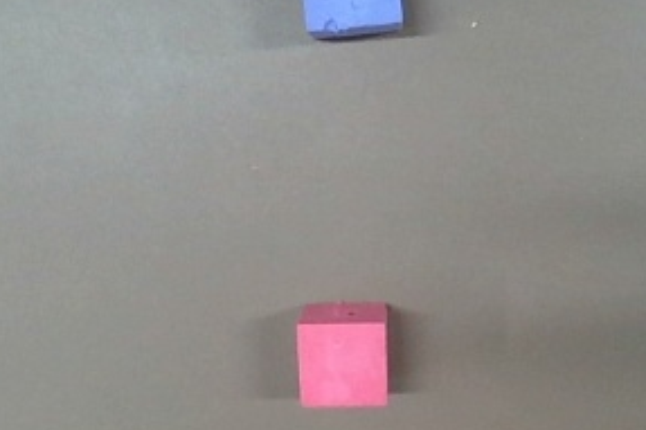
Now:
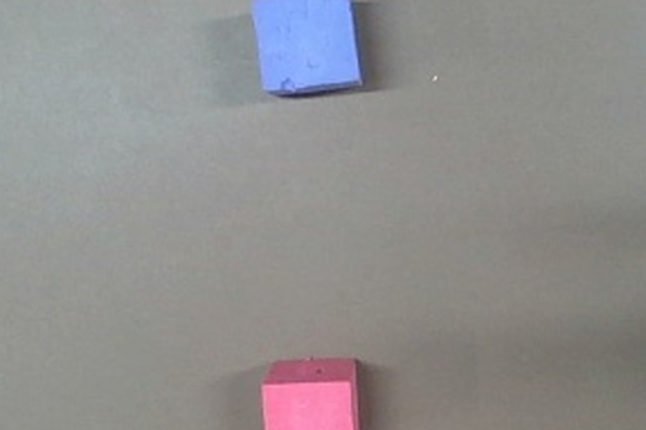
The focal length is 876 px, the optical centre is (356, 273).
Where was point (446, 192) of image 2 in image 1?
[482, 139]
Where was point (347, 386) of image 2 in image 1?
[381, 328]
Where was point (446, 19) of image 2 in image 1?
out of view
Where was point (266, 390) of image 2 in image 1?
[301, 330]
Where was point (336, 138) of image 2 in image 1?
[374, 83]
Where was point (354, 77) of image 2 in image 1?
[396, 20]
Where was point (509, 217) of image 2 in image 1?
[544, 165]
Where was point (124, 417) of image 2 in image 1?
[156, 358]
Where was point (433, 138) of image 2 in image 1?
[470, 85]
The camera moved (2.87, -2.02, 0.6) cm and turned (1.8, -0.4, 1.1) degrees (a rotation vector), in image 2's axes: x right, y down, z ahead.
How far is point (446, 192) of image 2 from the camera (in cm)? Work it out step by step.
In image 1: (482, 139)
Lens distortion: small
Corrected for the turn = (482, 139) rotated by (-1.8, 0.4, -1.1) degrees = (485, 164)
Shift in x = 485 - 446 = 39 px
Pixels from centre = 485 - 356 = 129 px
Depth = (focal length * move right - pixels from centre * move ahead) / shift = (876 * 2.87 - 129 * 0.6) / 39 = (2514.12 - 77.4) / 39 = 2436.72 / 39 = 62.5 cm
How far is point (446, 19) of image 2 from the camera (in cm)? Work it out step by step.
In image 1: out of view, so can't triangulate
Estimated depth: about 59.6 cm
